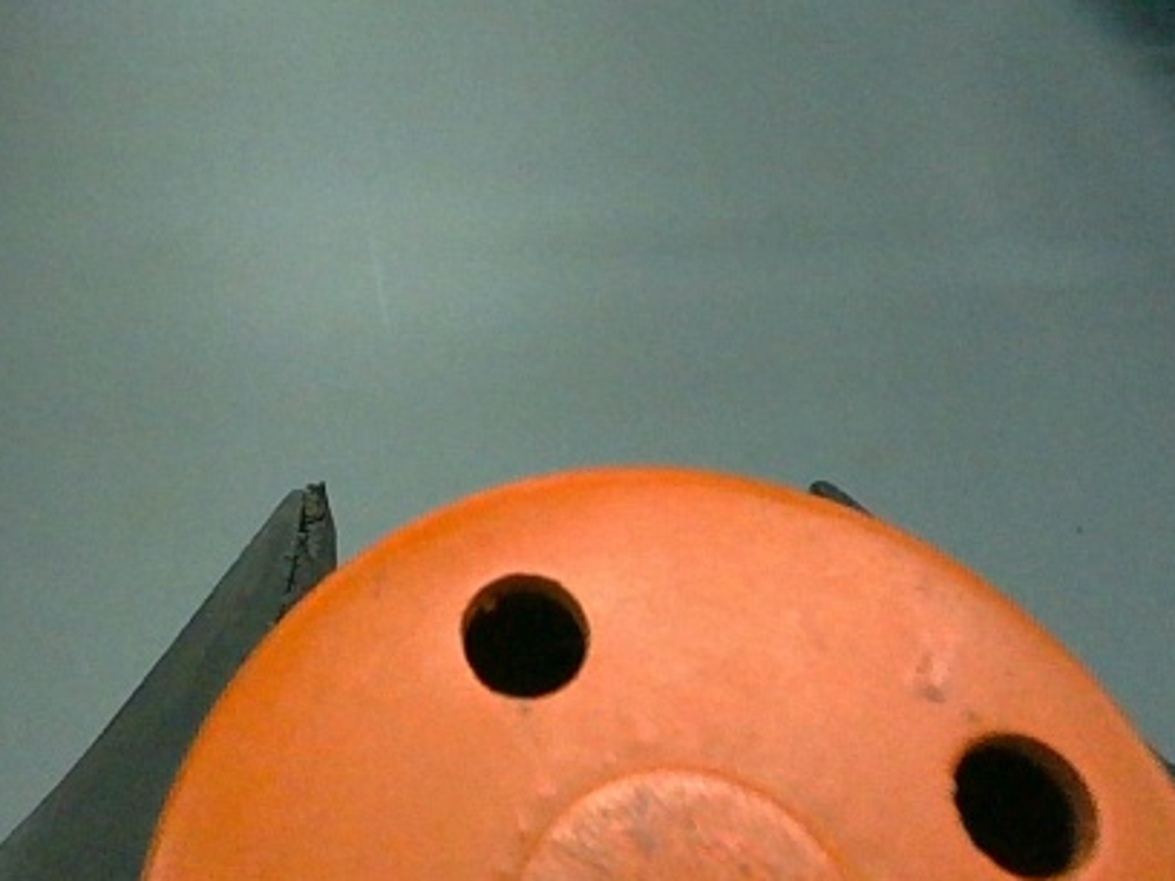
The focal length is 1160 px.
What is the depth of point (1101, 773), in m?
0.066
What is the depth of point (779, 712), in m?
0.066
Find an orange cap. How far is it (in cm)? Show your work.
Pixel: (695, 775)
Endpoints: (200, 735), (1139, 735)
Size in pixels = 1139 - 200 = 939 px
Actual size: about 5.6 cm
Distance from the camera = focal length * actual size / size in pixels = 1160 * 5.6 / 939 = 6.9 cm
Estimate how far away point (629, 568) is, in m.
0.071
